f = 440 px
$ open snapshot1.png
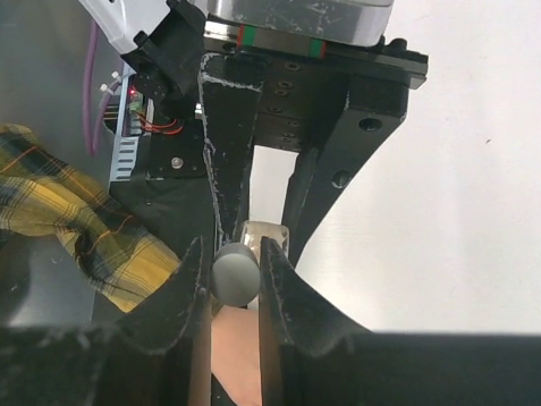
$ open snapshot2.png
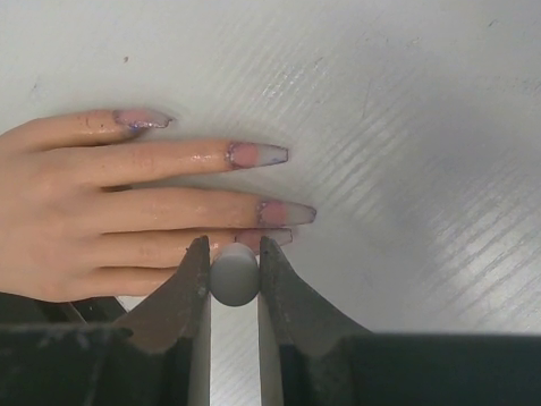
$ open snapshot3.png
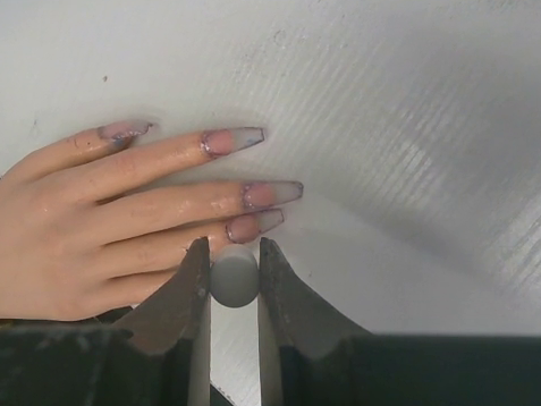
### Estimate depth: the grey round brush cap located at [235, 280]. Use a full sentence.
In camera coordinates, the grey round brush cap located at [235, 280] has a depth of 0.123 m.

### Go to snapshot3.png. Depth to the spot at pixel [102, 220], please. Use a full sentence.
From the lens, the spot at pixel [102, 220] is about 0.187 m away.

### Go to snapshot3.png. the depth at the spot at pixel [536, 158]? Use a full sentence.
The camera sees the spot at pixel [536, 158] at a depth of 0.143 m.

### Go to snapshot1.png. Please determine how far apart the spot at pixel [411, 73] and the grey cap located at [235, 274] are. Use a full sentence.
From the spot at pixel [411, 73] to the grey cap located at [235, 274] it is 0.092 m.

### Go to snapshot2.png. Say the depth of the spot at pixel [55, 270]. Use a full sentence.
Looking through the camera, the spot at pixel [55, 270] is about 0.189 m away.

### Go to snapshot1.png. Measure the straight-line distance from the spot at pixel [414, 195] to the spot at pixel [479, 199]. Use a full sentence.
The segment joining the spot at pixel [414, 195] and the spot at pixel [479, 199] has a length of 0.069 m.

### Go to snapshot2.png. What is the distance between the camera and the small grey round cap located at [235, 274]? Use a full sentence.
From the look of it, the small grey round cap located at [235, 274] is 0.123 m from the camera.

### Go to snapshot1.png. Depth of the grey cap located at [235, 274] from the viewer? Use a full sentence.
The grey cap located at [235, 274] sits 0.131 m from the camera.

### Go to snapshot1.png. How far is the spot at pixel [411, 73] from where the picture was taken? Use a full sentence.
The camera sees the spot at pixel [411, 73] at a depth of 0.155 m.

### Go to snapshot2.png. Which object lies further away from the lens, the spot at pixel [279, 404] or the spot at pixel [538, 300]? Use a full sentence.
Between the spot at pixel [279, 404] and the spot at pixel [538, 300], the greater distance from the camera belongs to the spot at pixel [538, 300].

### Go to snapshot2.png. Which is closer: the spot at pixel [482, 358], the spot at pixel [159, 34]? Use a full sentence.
Of the spot at pixel [482, 358] and the spot at pixel [159, 34], the shallower in depth is the spot at pixel [482, 358].

